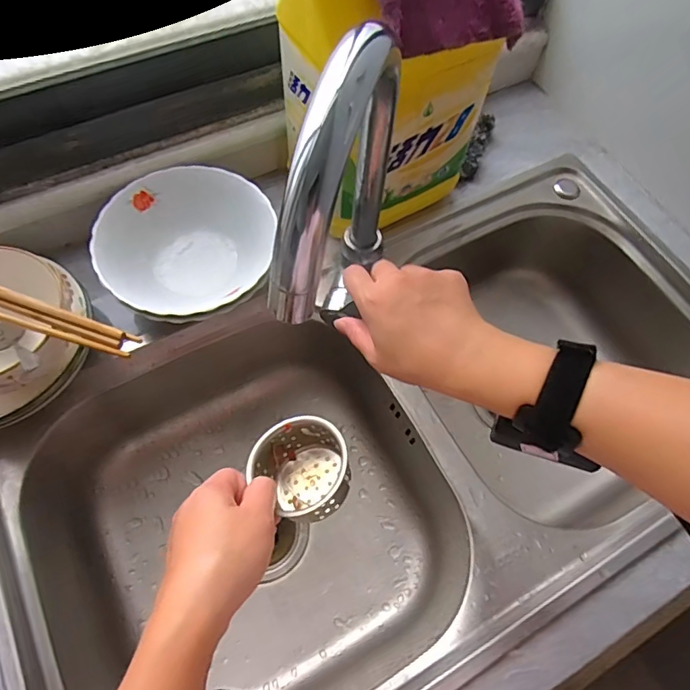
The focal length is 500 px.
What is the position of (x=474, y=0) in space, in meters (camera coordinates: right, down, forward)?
(0.099, -0.266, 0.382)

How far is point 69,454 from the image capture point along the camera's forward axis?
1.607 feet

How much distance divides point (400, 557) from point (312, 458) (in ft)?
0.785

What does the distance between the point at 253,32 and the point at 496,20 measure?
23.1cm

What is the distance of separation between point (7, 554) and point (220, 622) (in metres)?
0.263

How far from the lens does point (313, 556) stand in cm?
56.7

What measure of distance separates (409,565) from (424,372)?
330 millimetres

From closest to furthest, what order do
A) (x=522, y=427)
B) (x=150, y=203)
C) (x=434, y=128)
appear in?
1. (x=522, y=427)
2. (x=434, y=128)
3. (x=150, y=203)

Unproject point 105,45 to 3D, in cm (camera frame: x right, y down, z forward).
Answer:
(-20.9, -26.2, 43.3)

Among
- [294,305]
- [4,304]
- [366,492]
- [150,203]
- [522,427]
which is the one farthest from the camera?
[366,492]

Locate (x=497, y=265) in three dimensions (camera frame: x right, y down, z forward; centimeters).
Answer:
(21.4, -11.2, 69.6)

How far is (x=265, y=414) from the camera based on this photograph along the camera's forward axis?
24.71 inches

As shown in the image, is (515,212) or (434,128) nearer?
(434,128)

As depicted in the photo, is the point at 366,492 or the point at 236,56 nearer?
the point at 236,56

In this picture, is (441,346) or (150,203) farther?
(150,203)

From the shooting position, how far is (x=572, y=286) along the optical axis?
0.649m

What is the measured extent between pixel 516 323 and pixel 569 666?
432mm

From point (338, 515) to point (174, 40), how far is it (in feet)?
1.706

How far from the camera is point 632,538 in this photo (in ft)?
1.380

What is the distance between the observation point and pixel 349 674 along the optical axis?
0.448 metres

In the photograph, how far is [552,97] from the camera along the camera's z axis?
689mm

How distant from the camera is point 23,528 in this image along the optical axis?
1.394ft

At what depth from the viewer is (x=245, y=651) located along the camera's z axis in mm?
515
